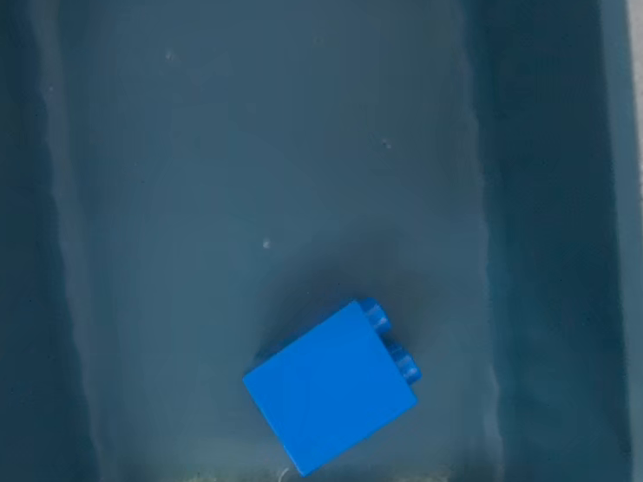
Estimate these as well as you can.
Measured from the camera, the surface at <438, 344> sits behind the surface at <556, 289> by 37 mm.
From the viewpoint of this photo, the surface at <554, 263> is 153 mm away.
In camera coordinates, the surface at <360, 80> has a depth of 193 mm.
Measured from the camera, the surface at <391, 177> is 192 mm away.
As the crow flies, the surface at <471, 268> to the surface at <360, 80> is 66 mm.
